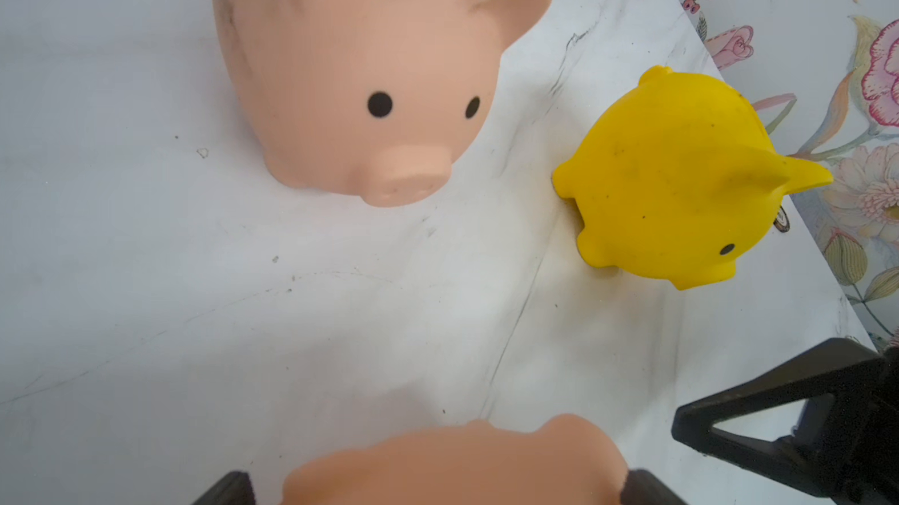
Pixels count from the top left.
### What's the sideways correction so the jaws line up with the yellow piggy bank near (678,178)?
A. 121 mm left
B. 121 mm right
B

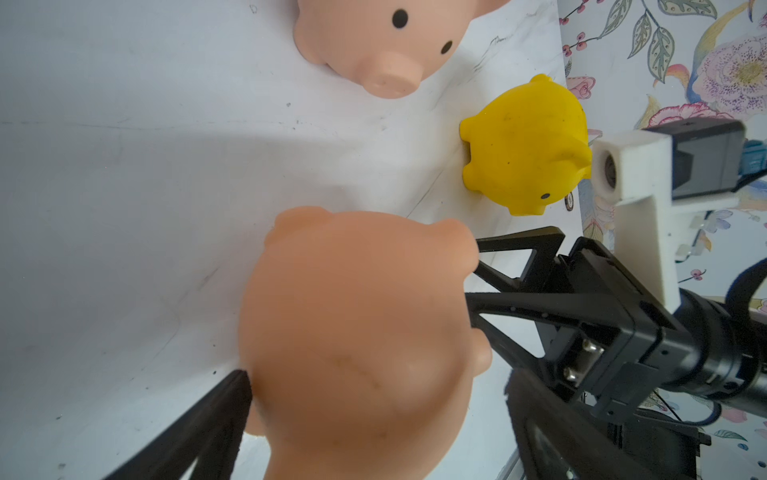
### What's the sideways correction so the jaws line up with the yellow piggy bank near (528,134)?
A. 126 mm right
B. 126 mm left
A

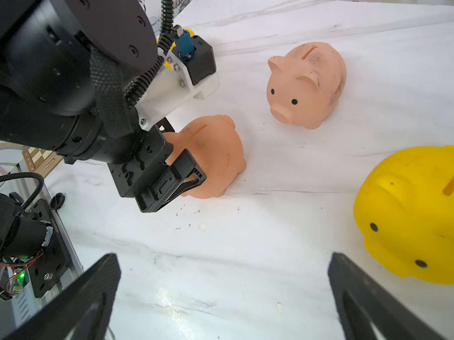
### What's the sideways correction so the jaws line up with the peach-pink piggy bank near (210,138)?
16 mm left

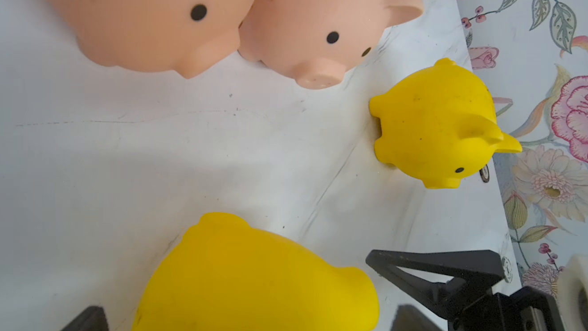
### What's the sideways correction so the jaws line up with the yellow piggy bank near (441,139)?
A. 172 mm right
B. 172 mm left
A

